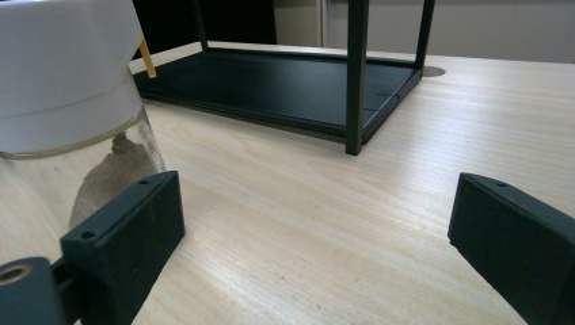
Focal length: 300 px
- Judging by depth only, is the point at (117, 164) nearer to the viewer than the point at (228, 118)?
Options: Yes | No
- Yes
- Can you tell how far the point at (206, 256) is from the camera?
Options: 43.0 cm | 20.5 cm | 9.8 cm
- 20.5 cm
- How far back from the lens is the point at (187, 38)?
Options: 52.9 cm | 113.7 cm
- 113.7 cm
